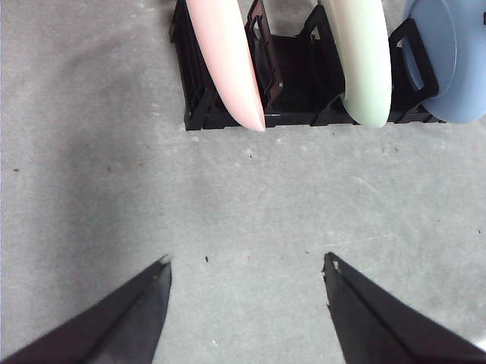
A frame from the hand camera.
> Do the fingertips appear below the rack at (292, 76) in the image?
yes
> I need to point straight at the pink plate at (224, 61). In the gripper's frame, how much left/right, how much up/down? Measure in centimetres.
left: 1.9 centimetres, up: 6.6 centimetres
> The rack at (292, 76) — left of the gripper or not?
no
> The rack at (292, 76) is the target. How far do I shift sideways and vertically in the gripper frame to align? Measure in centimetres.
right: 5.2 centimetres, up: 4.6 centimetres
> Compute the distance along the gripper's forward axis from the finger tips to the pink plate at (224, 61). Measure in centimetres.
16.5 centimetres
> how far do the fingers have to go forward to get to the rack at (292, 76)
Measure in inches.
13.2 inches
